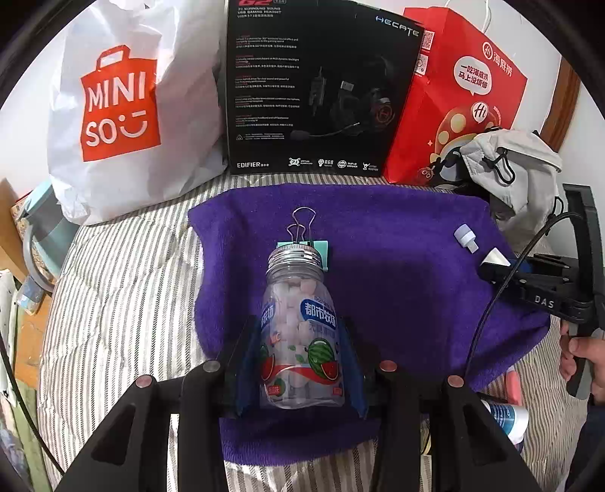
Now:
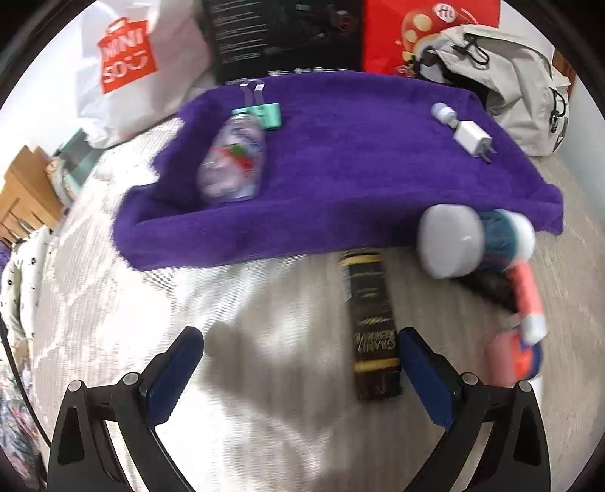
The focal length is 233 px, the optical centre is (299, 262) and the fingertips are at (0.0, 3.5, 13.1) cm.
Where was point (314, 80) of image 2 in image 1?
[357, 196]
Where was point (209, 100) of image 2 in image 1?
[236, 212]
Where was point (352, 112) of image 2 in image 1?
[393, 241]
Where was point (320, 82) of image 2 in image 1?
[363, 200]
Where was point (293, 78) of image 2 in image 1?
[336, 191]
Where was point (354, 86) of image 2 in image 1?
[394, 205]
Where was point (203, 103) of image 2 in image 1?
[229, 217]
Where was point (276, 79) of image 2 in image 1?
[319, 191]
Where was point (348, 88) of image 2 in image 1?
[388, 207]
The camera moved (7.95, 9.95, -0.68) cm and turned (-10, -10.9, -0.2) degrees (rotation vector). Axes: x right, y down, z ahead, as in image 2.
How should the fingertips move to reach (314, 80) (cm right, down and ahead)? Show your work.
Same point in image 1: (357, 196)
Lens distortion: large, but it has little effect on this depth
Corrected for the turn = (357, 196) rotated by (10, 10.9, 0.2) degrees = (414, 143)
Parallax in x = 414 - 314 = 100 px
Pixels from centre = 414 - 299 = 115 px
Depth = (focal length * move right - pixels from centre * move ahead) / parallax = (233 * 7.95 - 115 * (-0.68)) / 100 = (1852.35 - (-78.2)) / 100 = 1930.55 / 100 = 19.3 cm
Right of the camera ~ 1.6 cm
Down from the camera ~ -19.5 cm
From the fingertips = (right, down, depth) - fingertips = (1.6, -19.5, 19.3) - (0.0, 3.5, 13.1) = (1.6, -23.0, 6.2) cm
Is that point where the fingertips would close? no
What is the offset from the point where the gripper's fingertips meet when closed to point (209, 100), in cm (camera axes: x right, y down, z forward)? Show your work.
Same point in image 1: (236, 212)
Lens distortion: too large to triangulate
Depth by eye ~ 19.4 cm
Right of the camera ~ -9.7 cm
Down from the camera ~ -17.6 cm
From the fingertips = (right, down, depth) - fingertips = (-9.7, -17.6, 19.4) - (0.0, 3.5, 13.1) = (-9.7, -21.1, 6.3) cm
Is that point where the fingertips would close? no
